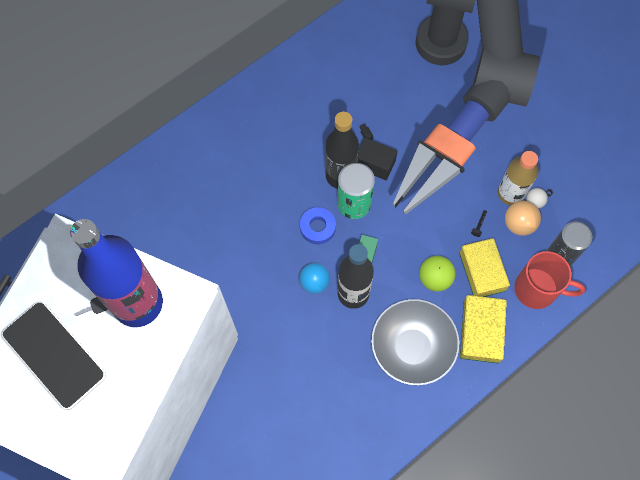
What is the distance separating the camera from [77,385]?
3.929 ft

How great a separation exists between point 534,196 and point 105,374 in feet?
2.836

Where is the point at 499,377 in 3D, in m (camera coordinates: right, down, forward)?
(0.325, 0.249, 1.522)

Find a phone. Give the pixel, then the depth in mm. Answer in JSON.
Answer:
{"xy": [54, 355], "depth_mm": 1212}

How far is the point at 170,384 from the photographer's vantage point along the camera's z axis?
1.207 m

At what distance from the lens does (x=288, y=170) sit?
5.459 feet

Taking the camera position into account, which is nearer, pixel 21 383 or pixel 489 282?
pixel 21 383

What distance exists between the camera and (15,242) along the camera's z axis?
161.4 cm

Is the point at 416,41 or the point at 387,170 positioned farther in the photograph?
the point at 416,41

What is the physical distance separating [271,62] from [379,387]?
27.84 inches

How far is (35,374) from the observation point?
47.36 inches

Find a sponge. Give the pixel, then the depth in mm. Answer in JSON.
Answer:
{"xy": [483, 329], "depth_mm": 1515}

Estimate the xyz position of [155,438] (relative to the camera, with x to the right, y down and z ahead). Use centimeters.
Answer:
(-24.5, 29.5, 125.1)

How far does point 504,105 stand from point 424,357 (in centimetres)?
48.4

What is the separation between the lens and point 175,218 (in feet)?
5.347

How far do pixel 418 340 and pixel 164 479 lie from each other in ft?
1.673

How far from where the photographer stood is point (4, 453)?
1479mm

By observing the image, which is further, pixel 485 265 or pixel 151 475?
pixel 485 265

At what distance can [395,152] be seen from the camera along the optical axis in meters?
1.622
